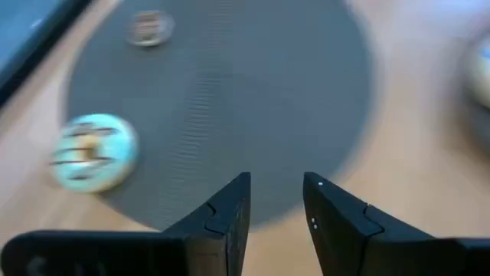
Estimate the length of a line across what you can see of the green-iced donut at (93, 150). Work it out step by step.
Actual size ≈ 8.0 cm
Opposite edges: (83, 191), (109, 114)
Size in the image = √((109 − 83)² + (191 − 114)²) = 81 px
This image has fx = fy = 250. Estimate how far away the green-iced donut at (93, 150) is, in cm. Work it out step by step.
Depth = focal length × actual size / size in the image = 250 × 8.0 / 81 = 24.7 cm
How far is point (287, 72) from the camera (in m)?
0.281
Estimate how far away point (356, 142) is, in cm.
24.7
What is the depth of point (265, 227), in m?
0.229
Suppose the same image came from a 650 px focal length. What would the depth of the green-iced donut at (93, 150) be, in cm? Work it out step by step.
Depth = focal length × actual size / size in the image = 650 × 8.0 / 81 = 64.2 cm
